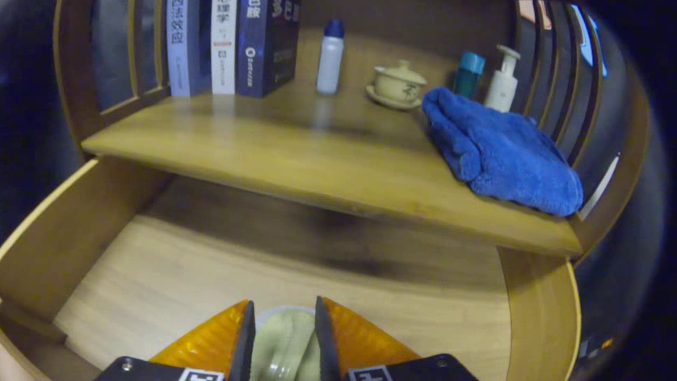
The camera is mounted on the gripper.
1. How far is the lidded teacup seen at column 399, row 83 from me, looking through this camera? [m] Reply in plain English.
I'd say 0.330 m.
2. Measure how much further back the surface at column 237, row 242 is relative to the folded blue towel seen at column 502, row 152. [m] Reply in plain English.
0.077 m.
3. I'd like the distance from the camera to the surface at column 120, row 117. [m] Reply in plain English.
Estimated at 0.214 m.
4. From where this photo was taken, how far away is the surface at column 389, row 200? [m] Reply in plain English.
Its depth is about 0.179 m.
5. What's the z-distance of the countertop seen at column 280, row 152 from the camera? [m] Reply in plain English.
Around 0.204 m.
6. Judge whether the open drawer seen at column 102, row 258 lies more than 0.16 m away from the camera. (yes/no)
Yes.
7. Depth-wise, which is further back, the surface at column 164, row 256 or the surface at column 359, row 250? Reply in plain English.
The surface at column 359, row 250 lies farther out.
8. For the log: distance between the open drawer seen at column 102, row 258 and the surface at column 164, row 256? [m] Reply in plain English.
They're about 0.085 m apart.
